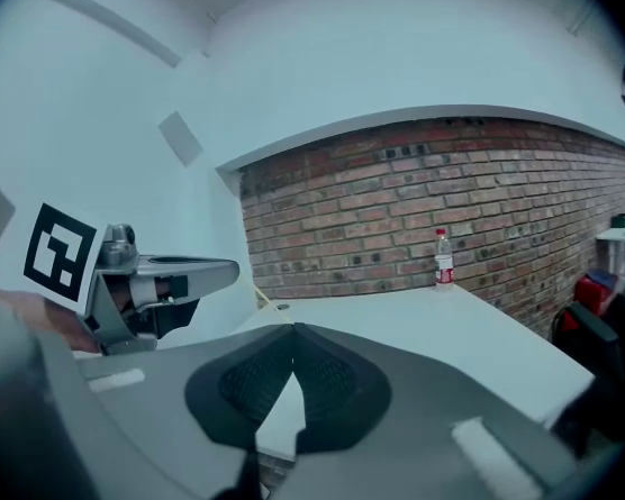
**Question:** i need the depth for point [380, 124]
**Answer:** Approximately 57.2 centimetres.

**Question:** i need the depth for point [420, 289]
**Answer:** Approximately 62.6 centimetres.

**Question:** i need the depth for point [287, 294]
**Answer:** Approximately 78.9 centimetres.

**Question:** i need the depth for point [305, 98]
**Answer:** Approximately 54.6 centimetres.

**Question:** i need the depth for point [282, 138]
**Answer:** Approximately 58.6 centimetres.

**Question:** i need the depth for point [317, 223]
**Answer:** Approximately 72.9 centimetres.

